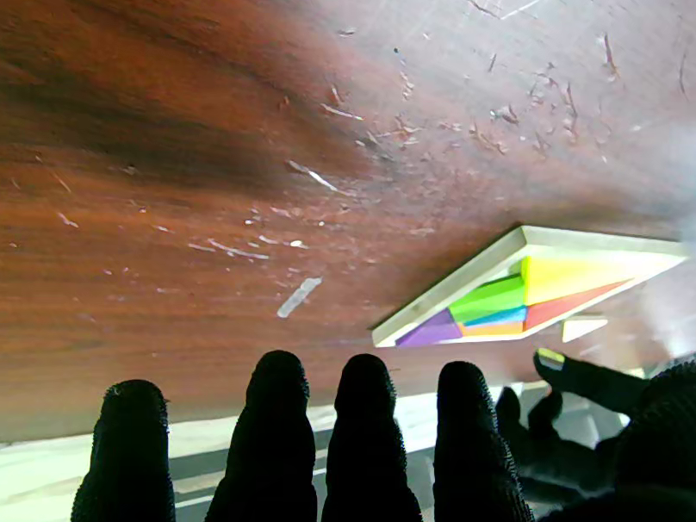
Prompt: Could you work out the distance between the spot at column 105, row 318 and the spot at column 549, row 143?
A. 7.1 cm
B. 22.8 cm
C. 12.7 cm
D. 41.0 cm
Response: B.

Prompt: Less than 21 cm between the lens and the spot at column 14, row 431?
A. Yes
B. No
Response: B.

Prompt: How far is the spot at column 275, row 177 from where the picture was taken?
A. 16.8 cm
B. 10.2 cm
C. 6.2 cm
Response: A.

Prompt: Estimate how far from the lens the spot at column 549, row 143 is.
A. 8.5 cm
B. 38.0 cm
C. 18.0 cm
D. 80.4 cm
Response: C.

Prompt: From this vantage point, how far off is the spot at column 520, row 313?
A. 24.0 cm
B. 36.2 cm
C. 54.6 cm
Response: B.

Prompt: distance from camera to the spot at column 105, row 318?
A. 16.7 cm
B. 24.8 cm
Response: B.

